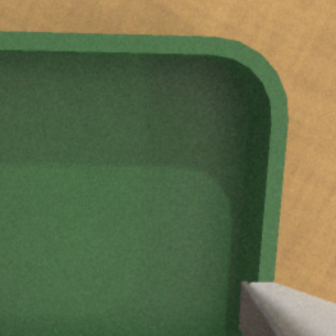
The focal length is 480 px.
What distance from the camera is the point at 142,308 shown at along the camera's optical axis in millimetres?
251

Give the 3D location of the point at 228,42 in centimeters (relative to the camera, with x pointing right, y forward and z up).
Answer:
(2.4, 20.4, 5.2)

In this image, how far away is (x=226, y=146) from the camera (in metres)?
0.24

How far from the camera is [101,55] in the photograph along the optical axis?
224 millimetres

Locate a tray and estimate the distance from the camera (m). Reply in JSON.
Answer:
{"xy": [94, 205], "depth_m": 0.237}

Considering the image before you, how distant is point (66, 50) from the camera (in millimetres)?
194

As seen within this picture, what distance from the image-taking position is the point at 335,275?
0.27m

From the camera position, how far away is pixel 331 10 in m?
0.24

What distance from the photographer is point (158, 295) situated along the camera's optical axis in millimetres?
251

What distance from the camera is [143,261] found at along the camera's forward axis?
0.808ft
